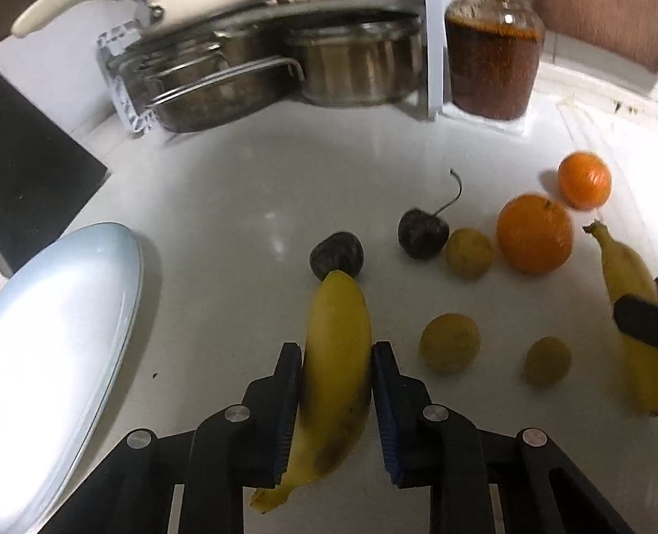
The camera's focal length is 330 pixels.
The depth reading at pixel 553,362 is 0.12 m.
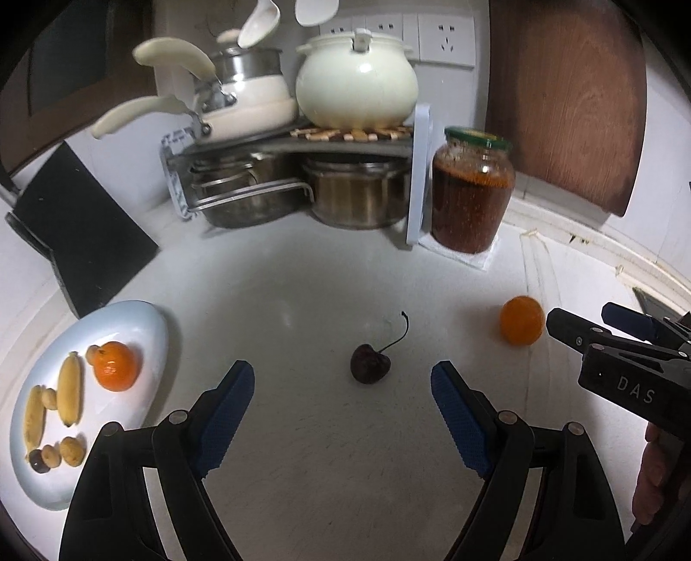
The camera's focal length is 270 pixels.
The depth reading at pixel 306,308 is 0.25 m.
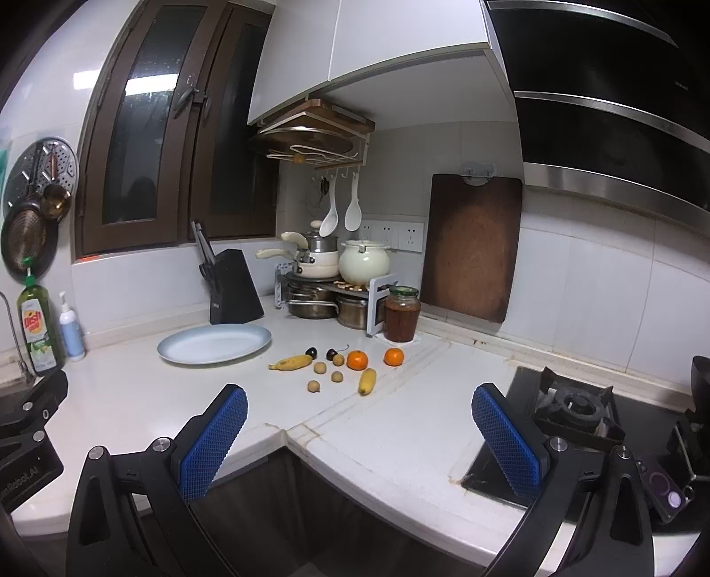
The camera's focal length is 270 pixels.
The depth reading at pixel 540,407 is 0.38 m.
